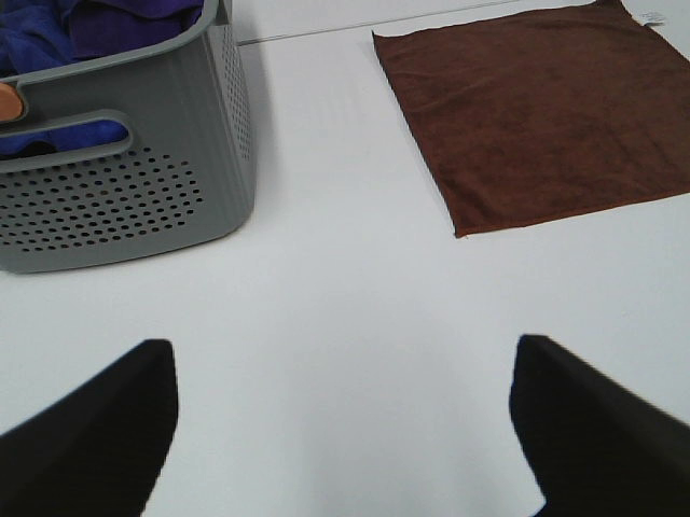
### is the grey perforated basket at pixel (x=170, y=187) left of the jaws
Yes

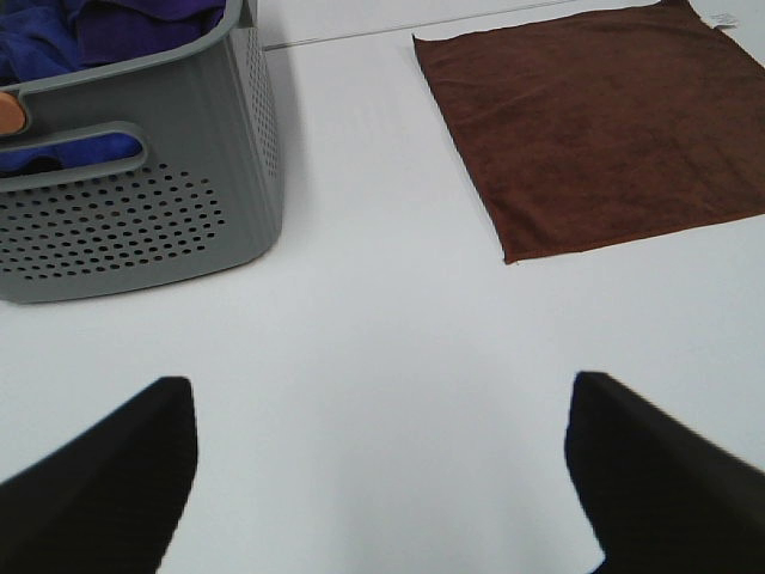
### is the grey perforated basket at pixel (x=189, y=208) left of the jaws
Yes

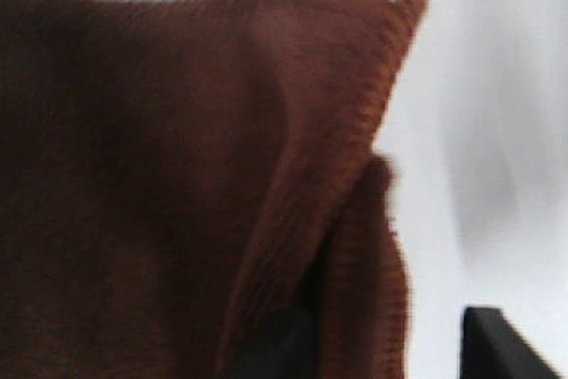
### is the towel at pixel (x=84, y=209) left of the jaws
Yes

